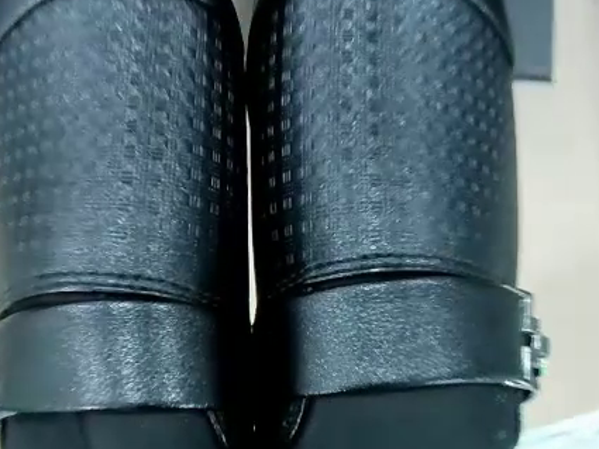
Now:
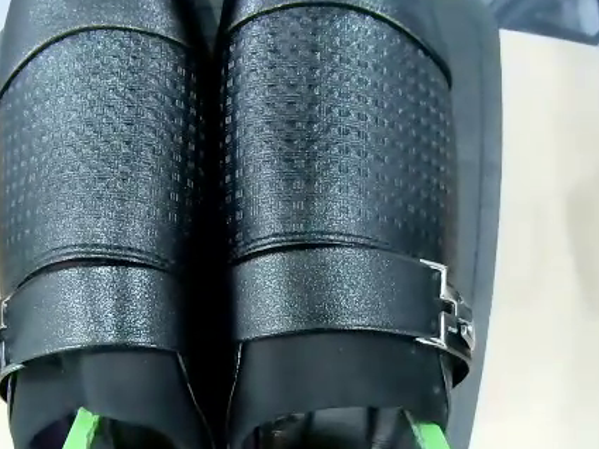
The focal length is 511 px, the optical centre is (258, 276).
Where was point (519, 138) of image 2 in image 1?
out of view
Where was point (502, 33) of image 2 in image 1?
out of view
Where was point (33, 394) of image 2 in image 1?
moved
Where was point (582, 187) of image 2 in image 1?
out of view
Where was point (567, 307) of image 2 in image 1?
out of view
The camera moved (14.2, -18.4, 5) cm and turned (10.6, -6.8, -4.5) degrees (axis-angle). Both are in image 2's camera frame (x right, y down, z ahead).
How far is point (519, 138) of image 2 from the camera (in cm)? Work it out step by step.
Same point in image 1: out of view, so can't triangulate
Depth by eye ≈ 29.7 cm
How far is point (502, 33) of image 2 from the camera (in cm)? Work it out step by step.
Same point in image 1: out of view, so can't triangulate
Depth by eye ≈ 29.5 cm
